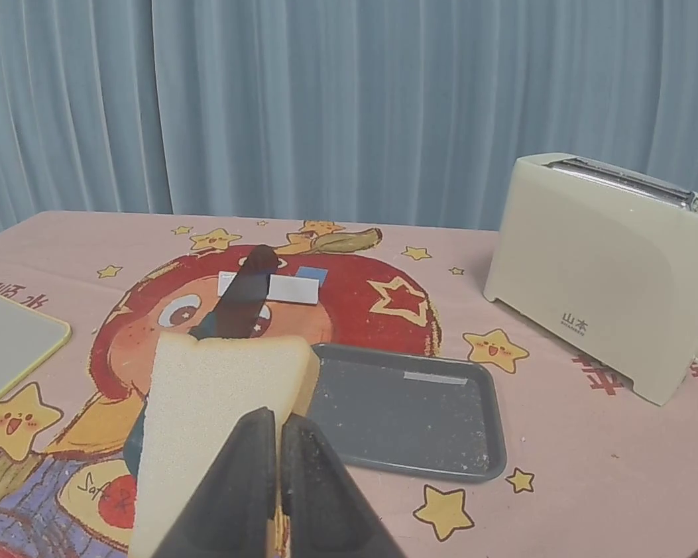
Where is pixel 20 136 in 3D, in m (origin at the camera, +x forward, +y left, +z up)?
(1.022, 1.451, 0.624)

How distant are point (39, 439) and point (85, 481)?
2.48 inches

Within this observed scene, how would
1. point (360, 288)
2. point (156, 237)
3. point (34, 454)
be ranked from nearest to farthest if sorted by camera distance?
1. point (34, 454)
2. point (360, 288)
3. point (156, 237)

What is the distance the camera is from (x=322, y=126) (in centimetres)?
96.7

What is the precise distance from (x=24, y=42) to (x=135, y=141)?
0.759 m

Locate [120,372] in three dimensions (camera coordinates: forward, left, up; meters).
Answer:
(0.264, 0.200, -0.089)

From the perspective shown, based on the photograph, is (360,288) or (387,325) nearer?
(387,325)

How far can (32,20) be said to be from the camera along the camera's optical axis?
0.753 meters

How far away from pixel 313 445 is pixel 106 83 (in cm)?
136.8

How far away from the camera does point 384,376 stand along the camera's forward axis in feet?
0.930

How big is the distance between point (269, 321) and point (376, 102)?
31.84 inches

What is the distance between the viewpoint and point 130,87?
89.2cm

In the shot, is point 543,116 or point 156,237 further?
point 543,116

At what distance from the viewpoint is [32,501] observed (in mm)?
148

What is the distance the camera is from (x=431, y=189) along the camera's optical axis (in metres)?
1.047

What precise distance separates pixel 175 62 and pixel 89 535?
1167 millimetres

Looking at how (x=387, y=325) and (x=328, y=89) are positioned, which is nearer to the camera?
(x=387, y=325)

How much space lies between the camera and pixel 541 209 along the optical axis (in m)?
0.312

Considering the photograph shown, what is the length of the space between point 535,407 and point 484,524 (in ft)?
0.369

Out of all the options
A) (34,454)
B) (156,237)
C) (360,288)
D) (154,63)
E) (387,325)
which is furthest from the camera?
(154,63)

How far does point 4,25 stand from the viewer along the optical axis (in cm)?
74.8

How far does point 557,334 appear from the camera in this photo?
1.073 ft

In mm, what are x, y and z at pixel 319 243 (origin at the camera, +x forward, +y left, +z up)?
(514, 44, 53)
